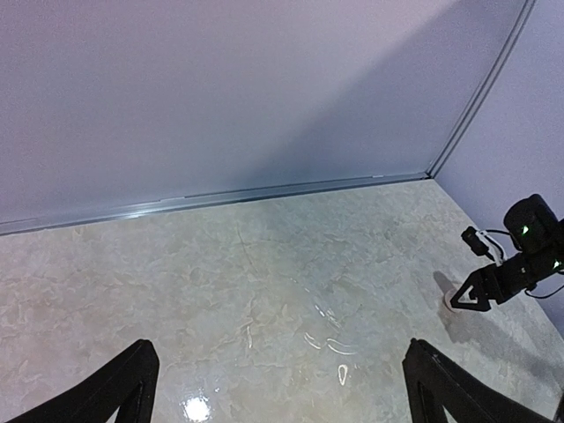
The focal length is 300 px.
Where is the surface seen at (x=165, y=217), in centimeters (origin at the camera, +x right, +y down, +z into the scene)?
(-17.9, 1.6, 44.9)

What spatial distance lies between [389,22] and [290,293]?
1.550 ft

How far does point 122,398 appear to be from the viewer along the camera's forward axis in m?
0.067

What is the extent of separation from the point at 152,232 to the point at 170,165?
0.353 ft

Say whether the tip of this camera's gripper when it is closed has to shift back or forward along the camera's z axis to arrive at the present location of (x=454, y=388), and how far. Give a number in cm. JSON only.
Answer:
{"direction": "back", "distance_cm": 3.1}

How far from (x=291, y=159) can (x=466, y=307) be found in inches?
16.33

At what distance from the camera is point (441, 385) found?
2.62 inches

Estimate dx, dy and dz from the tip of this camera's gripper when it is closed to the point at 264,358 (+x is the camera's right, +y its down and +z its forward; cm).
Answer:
(-1.8, 13.2, 24.4)

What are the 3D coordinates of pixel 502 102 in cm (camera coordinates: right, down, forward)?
(64.3, -30.1, 66.4)

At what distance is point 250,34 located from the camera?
13.82 inches

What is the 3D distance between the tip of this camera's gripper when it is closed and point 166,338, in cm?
28.1

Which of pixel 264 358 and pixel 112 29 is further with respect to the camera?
pixel 264 358

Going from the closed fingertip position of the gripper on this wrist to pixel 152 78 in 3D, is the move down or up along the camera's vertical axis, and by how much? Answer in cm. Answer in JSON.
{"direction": "up", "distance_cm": 21.5}

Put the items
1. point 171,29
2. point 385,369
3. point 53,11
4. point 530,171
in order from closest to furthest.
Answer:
point 53,11
point 171,29
point 385,369
point 530,171

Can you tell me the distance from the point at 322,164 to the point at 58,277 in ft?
1.719

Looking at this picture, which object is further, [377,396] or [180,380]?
[377,396]

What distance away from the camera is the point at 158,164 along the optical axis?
0.433 m

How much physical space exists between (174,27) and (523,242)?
539 mm

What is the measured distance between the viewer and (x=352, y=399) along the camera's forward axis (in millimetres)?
320

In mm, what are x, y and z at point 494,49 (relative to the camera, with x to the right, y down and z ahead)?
(595, -435, 602)

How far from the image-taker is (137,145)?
0.392 metres

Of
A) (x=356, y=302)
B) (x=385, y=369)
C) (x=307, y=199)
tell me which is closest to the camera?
(x=385, y=369)

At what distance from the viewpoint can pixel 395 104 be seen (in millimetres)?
586

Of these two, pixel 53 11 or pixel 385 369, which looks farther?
pixel 385 369

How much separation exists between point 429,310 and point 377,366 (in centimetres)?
16.7

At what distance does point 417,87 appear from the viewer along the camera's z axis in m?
0.580

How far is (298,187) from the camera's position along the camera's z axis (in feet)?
2.002
